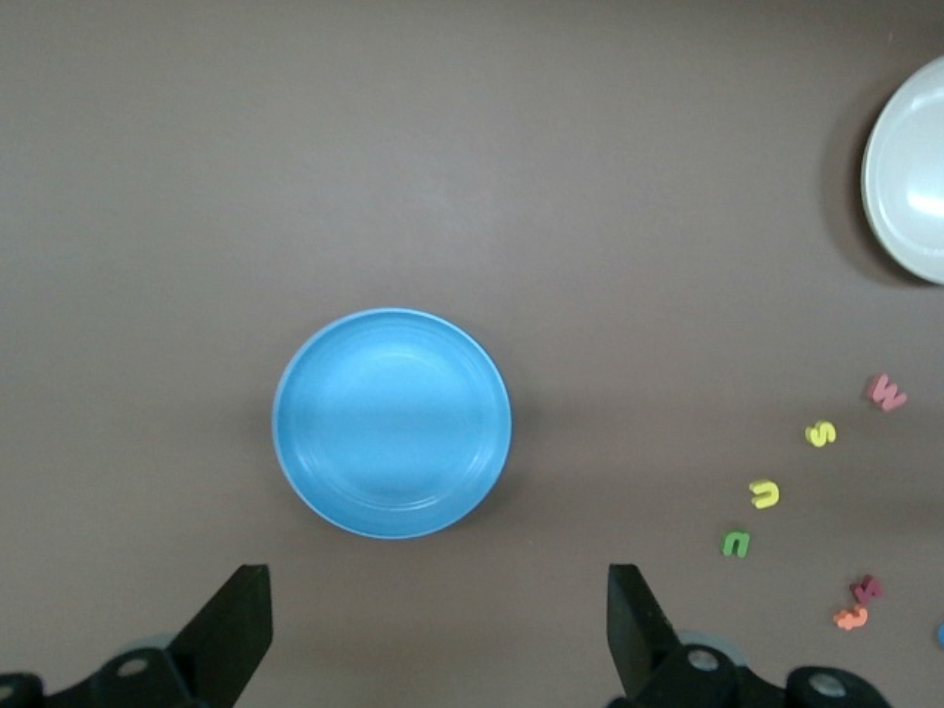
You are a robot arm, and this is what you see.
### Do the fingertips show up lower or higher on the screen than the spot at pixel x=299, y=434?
Lower.

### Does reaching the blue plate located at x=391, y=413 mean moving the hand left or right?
Left.

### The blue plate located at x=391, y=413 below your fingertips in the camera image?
No.

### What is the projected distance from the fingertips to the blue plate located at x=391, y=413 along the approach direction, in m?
About 0.332 metres.

